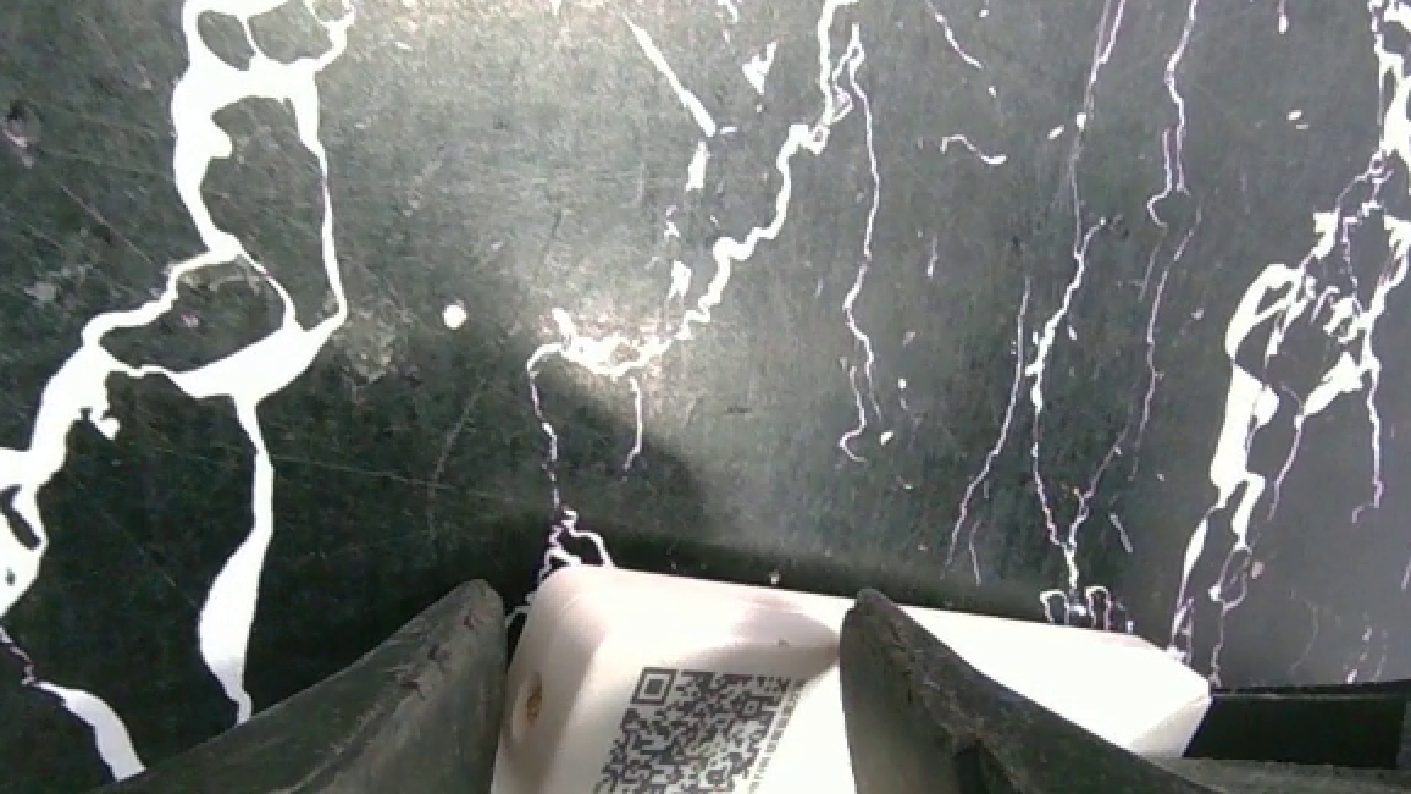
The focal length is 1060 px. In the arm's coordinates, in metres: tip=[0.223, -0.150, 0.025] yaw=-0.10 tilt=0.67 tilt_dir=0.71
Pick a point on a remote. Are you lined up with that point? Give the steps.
Remote: at (721, 729)
Where the gripper would land if lowered vertically: (670, 607)
Offset right in the picture ≈ 0.001 m
Offset up in the picture ≈ -0.013 m
Picture right, in the arm's axes = (cos(yaw), sin(yaw)) = (cos(-0.10), sin(-0.10)) = (0.995, -0.100)
Picture up, in the arm's axes = (-sin(yaw), cos(yaw)) = (0.100, 0.995)
Move = offset right × picture right + offset up × picture up = 0.001 × (0.995, -0.100) + (-0.013) × (0.100, 0.995) = (0.000, -0.013) m
New position = tip + move = (0.223, -0.150) + (0.000, -0.013) = (0.223, -0.163) m
Distance to move = √(0.000² + (-0.013)²) = 0.013 m
Lined up (within 0.02 m)? 0.013 < 0.02, so yes
